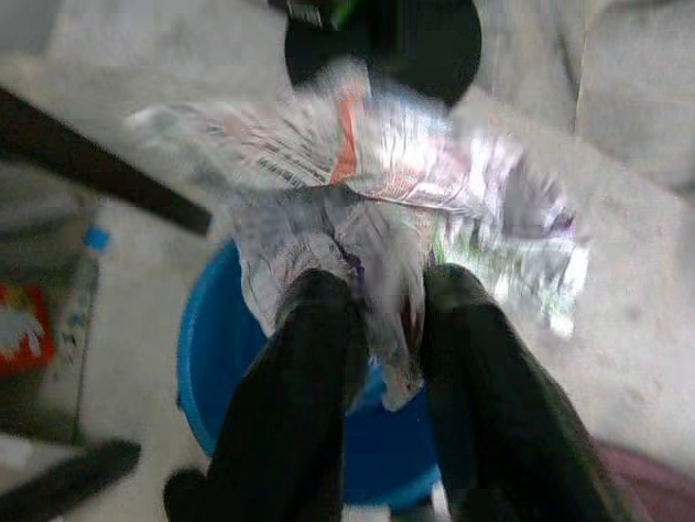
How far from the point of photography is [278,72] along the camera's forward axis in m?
0.62

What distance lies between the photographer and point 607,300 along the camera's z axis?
23.20 inches

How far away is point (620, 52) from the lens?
613 mm

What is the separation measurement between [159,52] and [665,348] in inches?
31.49

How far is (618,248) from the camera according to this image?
1.945ft

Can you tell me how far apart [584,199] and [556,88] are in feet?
0.52

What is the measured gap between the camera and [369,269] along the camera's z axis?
0.10 metres

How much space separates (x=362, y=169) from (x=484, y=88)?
59.1cm

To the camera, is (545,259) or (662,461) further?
(662,461)

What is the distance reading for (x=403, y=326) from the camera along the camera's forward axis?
0.08m

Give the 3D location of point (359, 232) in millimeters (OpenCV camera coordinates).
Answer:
(3, -6, 100)

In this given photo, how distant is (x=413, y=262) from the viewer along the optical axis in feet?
0.30

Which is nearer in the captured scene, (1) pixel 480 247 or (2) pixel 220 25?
(1) pixel 480 247

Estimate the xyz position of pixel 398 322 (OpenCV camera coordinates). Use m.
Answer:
(0.009, 0.011, 0.084)

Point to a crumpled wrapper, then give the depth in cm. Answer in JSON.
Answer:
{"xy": [359, 183], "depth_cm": 10.0}

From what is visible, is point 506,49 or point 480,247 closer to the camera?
point 480,247

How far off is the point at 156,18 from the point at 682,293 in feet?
2.68

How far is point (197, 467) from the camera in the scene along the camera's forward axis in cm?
61.2
